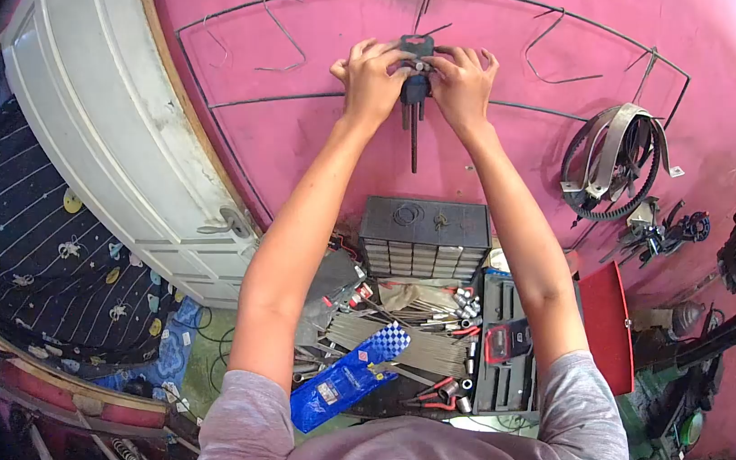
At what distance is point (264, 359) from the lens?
0.766 ft

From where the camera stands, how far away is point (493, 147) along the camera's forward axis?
1.088ft

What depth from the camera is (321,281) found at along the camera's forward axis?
28.15 inches

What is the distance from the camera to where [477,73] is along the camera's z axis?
1.026 feet

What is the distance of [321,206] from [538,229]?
0.27m

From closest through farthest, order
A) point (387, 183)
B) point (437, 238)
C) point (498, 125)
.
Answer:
point (498, 125) < point (437, 238) < point (387, 183)

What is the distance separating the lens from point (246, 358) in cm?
23.3

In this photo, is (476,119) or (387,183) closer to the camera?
(476,119)

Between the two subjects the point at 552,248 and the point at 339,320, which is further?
the point at 339,320

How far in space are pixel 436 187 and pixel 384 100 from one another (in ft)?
1.19

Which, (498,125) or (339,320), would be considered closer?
(498,125)

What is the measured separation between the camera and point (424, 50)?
0.36m

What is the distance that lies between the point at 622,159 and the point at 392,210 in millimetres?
514

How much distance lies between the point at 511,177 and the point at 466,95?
12.4cm

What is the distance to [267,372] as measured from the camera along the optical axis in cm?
22.6

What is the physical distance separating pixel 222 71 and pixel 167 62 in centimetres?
12.9

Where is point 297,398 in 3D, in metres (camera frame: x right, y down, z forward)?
(-0.172, 0.401, 0.565)

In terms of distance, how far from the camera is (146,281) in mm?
1262

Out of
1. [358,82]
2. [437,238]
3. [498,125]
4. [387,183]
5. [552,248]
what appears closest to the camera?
[552,248]

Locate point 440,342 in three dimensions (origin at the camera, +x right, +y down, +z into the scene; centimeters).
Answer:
(18.0, 28.5, 64.7)

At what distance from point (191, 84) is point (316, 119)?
29.6cm

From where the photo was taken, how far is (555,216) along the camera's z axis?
0.67 meters

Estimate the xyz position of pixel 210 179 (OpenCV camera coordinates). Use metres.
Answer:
(-0.404, -0.126, 0.623)
